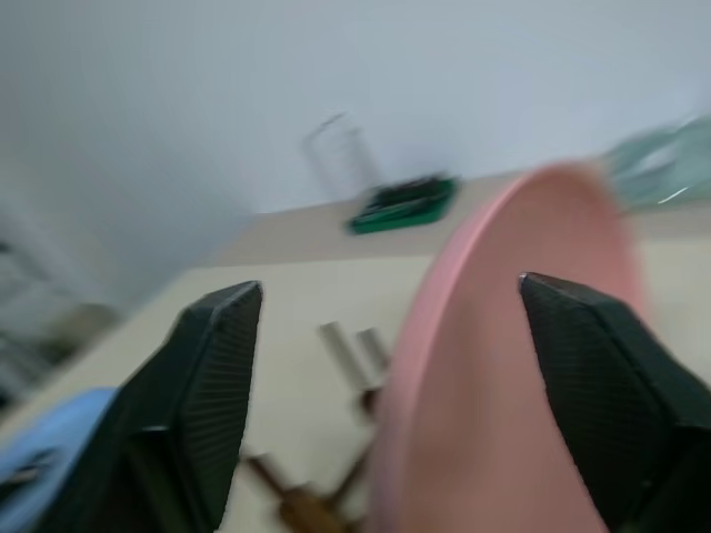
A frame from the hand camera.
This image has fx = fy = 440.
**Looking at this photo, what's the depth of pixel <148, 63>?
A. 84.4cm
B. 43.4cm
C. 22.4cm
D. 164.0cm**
A. 84.4cm

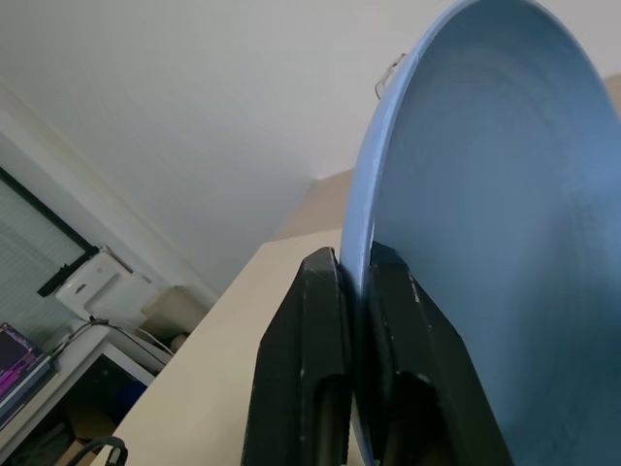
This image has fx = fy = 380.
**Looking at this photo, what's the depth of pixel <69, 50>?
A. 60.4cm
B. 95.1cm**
B. 95.1cm

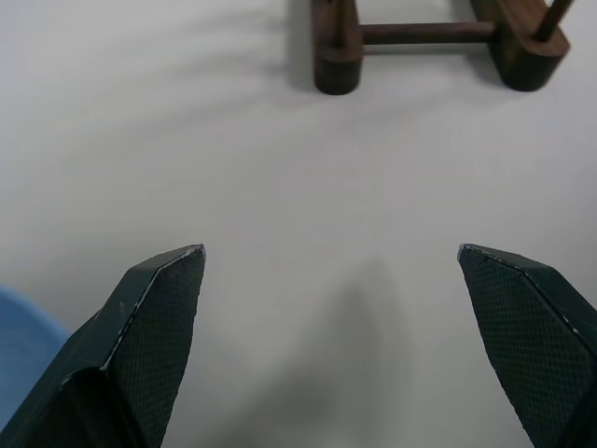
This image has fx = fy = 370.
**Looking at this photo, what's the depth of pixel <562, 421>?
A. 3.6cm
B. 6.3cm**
B. 6.3cm

